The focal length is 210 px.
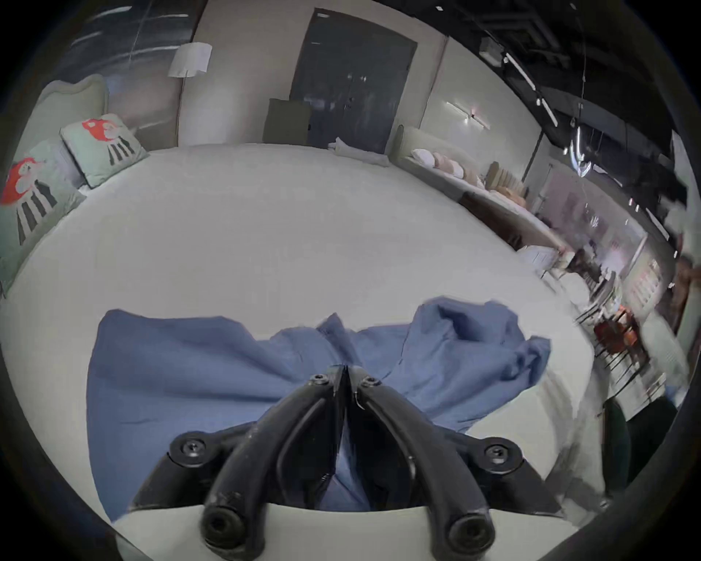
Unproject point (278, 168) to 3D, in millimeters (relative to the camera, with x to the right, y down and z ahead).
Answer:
(-219, -336, 542)

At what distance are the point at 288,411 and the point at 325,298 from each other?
14.8 cm

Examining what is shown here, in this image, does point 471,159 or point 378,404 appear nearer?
point 378,404

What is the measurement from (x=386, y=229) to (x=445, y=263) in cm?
12.4

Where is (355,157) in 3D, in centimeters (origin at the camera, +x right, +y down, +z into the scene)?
(2.2, -62.5, 94.4)

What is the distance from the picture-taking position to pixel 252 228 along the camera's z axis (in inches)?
10.74

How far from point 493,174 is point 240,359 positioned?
16.099ft

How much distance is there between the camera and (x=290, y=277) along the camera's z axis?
0.717 feet

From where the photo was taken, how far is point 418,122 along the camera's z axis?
2.415m

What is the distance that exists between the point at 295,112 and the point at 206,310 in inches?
75.34

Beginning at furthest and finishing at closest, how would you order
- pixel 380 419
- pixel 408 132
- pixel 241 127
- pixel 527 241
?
pixel 408 132 → pixel 241 127 → pixel 527 241 → pixel 380 419

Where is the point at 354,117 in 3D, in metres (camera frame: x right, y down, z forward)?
(0.043, -2.151, 2.209)

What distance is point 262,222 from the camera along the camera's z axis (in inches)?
11.40

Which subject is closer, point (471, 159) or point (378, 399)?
point (378, 399)

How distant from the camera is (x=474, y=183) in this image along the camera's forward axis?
2709 mm

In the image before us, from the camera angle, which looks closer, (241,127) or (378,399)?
(378,399)

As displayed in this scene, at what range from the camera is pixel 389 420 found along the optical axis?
62mm

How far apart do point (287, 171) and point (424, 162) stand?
2.458 meters

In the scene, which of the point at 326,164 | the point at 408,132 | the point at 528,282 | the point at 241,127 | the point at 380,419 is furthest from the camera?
the point at 408,132

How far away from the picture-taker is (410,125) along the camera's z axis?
7.990 ft

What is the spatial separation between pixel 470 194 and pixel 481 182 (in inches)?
71.77

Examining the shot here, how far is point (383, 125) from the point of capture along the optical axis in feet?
7.811

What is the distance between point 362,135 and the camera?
2419 millimetres
